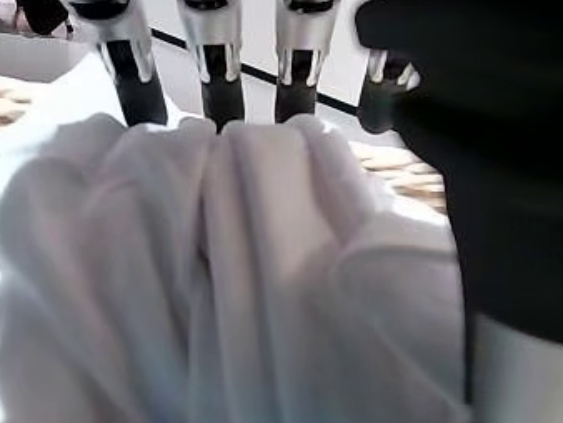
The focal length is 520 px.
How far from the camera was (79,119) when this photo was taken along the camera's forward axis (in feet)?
0.501

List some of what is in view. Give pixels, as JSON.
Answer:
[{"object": "white cloth", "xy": [97, 395]}]

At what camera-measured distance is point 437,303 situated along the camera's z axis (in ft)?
0.339

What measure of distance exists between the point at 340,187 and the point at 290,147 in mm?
16

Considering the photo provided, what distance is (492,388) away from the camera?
0.234 feet

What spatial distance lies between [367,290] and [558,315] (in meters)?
0.047

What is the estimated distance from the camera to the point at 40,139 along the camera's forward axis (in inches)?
5.38

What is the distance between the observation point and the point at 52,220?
116 mm

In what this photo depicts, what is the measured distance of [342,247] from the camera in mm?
115

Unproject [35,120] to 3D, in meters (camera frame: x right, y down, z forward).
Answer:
(-0.075, -0.028, 0.157)

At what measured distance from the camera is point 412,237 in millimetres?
112

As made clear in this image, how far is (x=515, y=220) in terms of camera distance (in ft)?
0.195

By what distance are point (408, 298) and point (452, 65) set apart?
56 mm

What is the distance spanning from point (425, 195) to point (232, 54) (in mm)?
91

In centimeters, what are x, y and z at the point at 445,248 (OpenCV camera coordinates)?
(3.3, 0.8, 10.9)

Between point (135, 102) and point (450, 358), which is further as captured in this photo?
point (135, 102)

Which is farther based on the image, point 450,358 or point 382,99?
point 382,99
